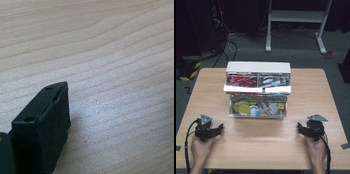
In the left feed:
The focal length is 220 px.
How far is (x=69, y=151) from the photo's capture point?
0.342ft

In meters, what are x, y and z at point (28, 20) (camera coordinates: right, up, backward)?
(-0.038, 0.044, -0.149)

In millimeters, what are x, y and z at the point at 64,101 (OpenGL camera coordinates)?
(-9, -6, -90)

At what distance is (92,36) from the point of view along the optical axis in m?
0.137

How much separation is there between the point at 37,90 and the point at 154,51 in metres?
0.071

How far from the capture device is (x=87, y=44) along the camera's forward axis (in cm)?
13.4

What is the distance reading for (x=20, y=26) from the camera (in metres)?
0.147

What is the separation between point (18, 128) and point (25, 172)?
0.015m

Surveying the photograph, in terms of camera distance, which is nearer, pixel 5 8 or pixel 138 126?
pixel 138 126

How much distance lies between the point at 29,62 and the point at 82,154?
0.063m

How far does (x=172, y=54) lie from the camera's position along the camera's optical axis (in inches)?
4.90

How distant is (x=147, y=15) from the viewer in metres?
0.142

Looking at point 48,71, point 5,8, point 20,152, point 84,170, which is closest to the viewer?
point 20,152

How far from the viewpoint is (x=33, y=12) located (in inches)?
5.99

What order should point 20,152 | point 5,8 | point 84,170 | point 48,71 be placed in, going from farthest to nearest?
point 5,8, point 48,71, point 84,170, point 20,152

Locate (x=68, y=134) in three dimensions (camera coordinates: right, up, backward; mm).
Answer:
(-9, -23, -108)

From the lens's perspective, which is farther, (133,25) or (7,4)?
(7,4)

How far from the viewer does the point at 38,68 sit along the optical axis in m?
0.129

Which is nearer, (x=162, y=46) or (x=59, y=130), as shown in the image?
(x=59, y=130)

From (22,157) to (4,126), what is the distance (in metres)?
0.048

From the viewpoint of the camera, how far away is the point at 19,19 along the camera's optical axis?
0.150 m

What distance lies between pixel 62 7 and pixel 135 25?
0.171 feet

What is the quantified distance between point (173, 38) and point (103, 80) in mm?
53
